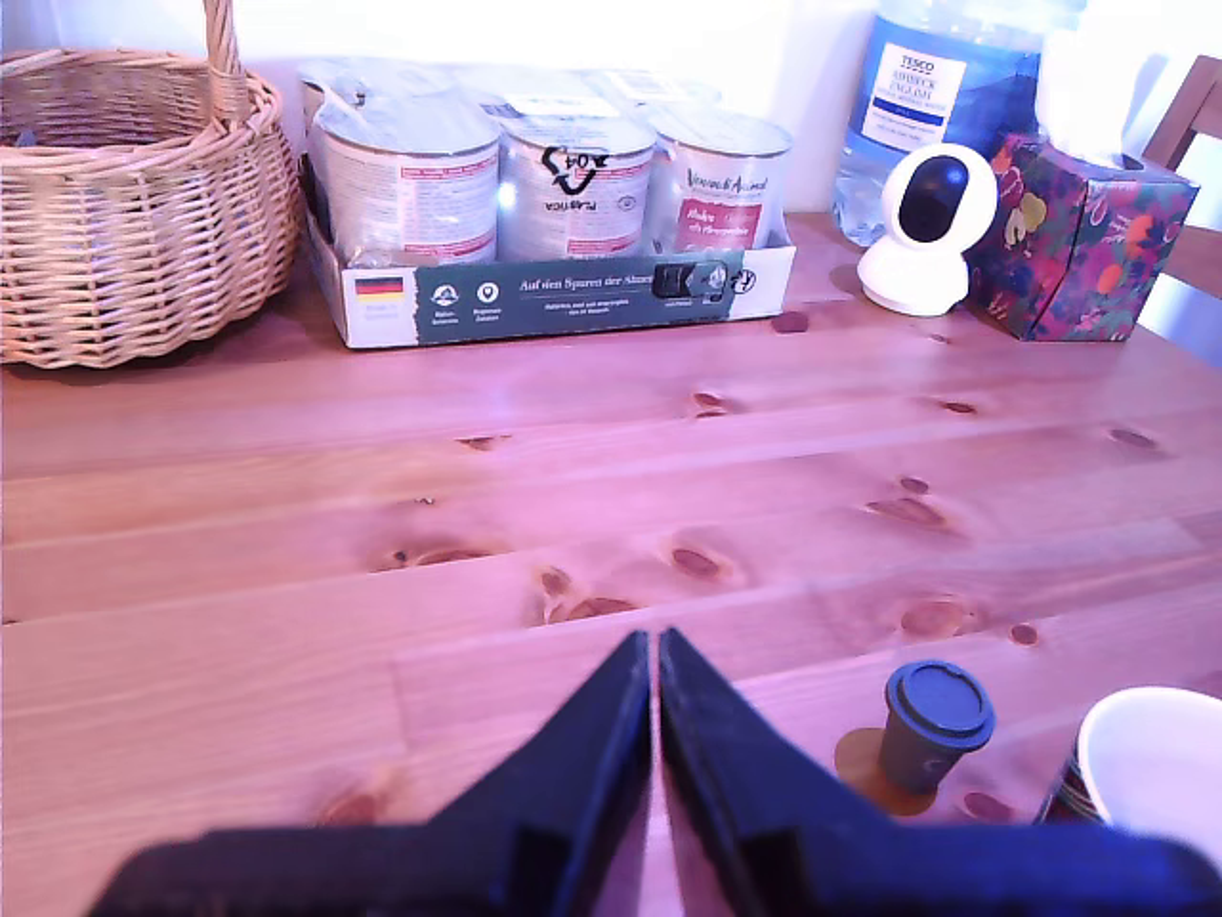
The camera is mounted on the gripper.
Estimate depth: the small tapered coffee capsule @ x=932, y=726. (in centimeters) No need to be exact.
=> 30
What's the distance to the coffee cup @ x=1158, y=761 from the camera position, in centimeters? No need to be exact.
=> 28
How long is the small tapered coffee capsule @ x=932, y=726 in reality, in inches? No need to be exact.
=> 2
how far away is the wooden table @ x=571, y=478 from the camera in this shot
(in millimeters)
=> 446
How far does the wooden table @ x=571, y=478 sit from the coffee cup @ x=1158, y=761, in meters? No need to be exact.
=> 0.27
